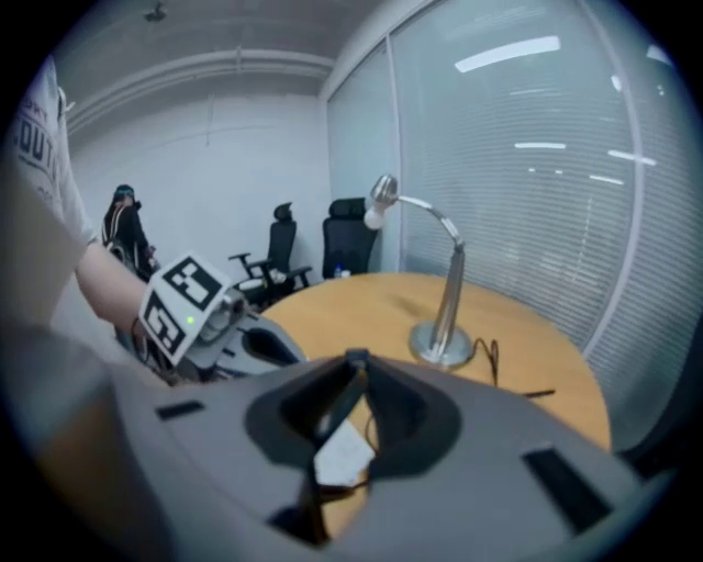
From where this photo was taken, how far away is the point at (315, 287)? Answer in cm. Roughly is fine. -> 71 cm
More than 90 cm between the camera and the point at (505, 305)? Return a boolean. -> False
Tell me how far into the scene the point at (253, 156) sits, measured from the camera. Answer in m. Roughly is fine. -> 1.43 m
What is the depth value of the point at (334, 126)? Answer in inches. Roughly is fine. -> 55 in
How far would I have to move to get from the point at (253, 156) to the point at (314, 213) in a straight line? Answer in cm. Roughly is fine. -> 98 cm
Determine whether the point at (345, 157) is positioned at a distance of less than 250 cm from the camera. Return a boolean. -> True
